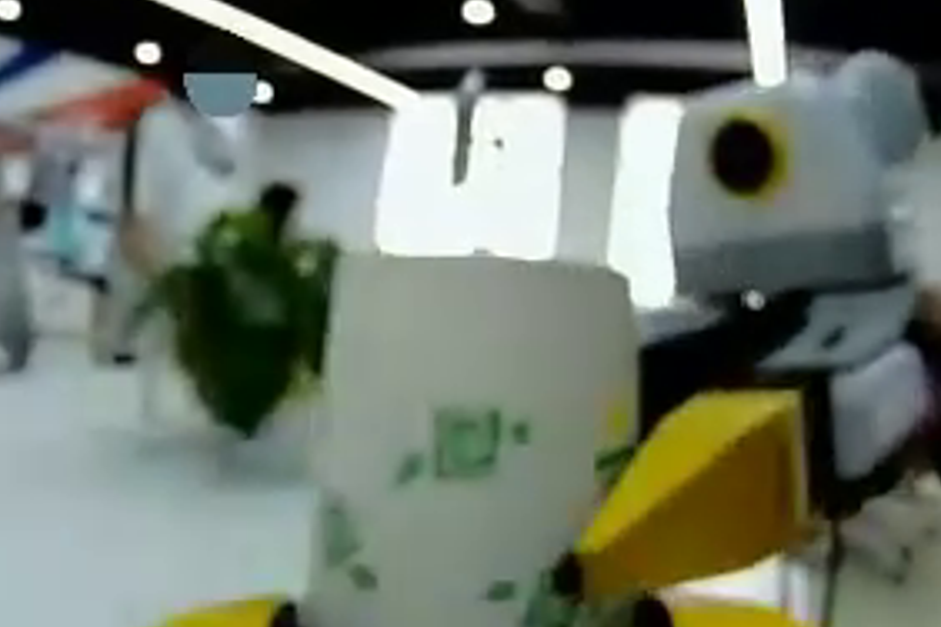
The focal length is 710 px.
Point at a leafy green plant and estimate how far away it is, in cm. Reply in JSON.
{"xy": [238, 321], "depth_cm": 71.2}
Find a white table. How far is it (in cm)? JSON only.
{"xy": [15, 498], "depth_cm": 58.6}
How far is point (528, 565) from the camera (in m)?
0.095
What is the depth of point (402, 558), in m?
0.096
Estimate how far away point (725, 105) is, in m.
0.192
